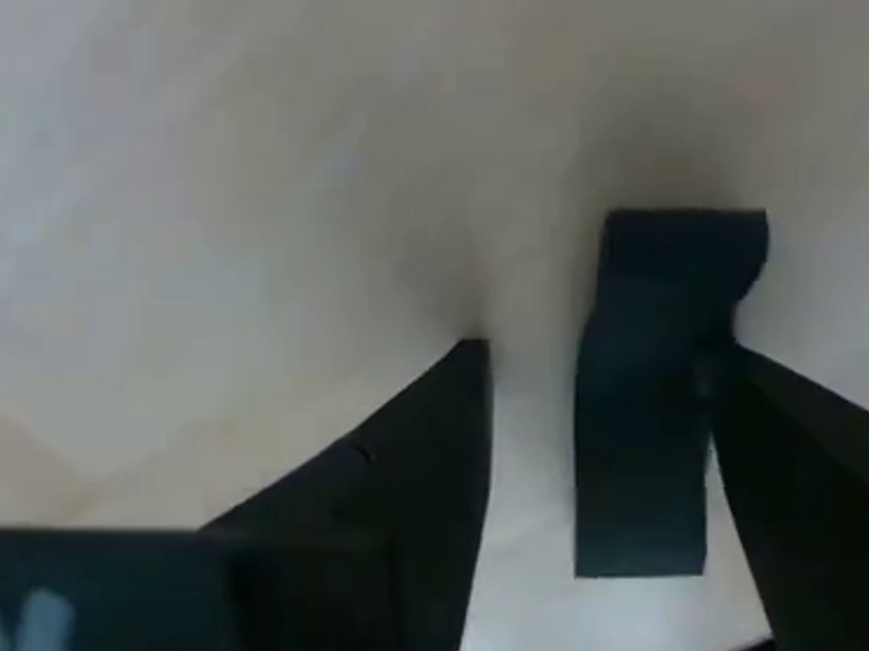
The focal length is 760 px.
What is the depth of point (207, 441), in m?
0.115
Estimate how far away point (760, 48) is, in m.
0.088
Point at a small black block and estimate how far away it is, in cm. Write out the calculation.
Location: (649, 387)
Endpoints: (577, 376), (706, 401)
Span in pixels = sqrt((706 - 577)^2 + (401 - 376)^2) = 131 px
Real span: about 1.8 cm
Depth = focal length * real span / span in pixels = 760 * 1.8 / 131 = 10.4 cm
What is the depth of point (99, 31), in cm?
8.8
